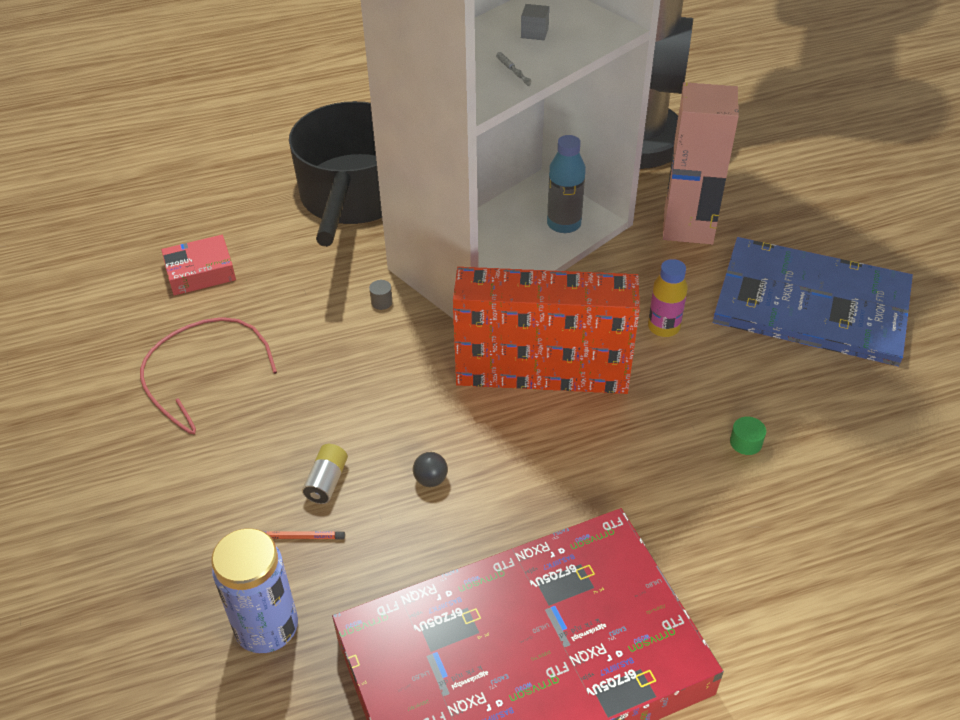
[request] does the pencil @ 307,535 sit closer to the lens than the cylinder @ 381,294 does
a: Yes b: No
[reply] a
[request] Find out if the pot @ 337,149 is farther than 10 ft from the camera
a: No b: Yes
[reply] a
[request] Estimate the distance from the camera to the jar @ 254,590.
a: 1.9 ft b: 3.2 ft
[reply] b
[request] Which has the lower depth value, point 670,104 or point 346,648?
a: point 670,104 b: point 346,648
[reply] b
[request] What depth does the camera see point 404,641 at?
a: 3.3 ft b: 5.1 ft
[reply] a
